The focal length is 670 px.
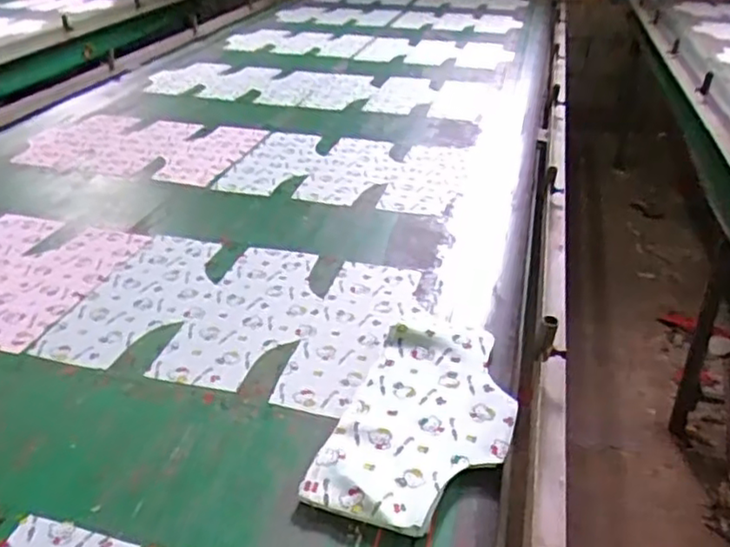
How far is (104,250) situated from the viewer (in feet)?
3.66

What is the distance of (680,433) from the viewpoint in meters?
2.08

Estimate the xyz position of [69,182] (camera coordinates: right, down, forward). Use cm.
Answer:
(-61.8, -19.0, 139.9)

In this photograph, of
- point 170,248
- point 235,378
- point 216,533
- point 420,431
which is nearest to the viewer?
point 216,533

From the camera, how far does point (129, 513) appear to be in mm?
650

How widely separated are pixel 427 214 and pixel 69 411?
2.269ft

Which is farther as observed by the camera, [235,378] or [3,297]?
[3,297]

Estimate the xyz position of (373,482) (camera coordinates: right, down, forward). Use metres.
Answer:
(0.008, 0.206, 0.661)

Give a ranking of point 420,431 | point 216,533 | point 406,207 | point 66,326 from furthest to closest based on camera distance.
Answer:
point 406,207 > point 66,326 > point 420,431 > point 216,533

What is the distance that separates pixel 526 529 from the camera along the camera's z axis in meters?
0.65

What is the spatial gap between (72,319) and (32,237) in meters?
0.30

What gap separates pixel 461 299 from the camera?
95.1 centimetres

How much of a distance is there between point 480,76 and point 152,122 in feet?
3.34

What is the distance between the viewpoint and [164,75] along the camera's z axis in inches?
90.38

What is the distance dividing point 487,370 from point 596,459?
1277mm

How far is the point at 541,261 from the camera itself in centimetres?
105.9

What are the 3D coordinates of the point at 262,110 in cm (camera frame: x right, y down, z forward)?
(-29.8, -47.5, 195.3)

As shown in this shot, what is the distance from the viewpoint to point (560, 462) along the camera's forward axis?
0.72 metres

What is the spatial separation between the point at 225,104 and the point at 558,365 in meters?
1.45

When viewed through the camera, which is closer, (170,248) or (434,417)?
(434,417)

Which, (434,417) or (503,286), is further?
(503,286)

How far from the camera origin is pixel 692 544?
1.71m

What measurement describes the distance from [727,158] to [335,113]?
100.2 centimetres
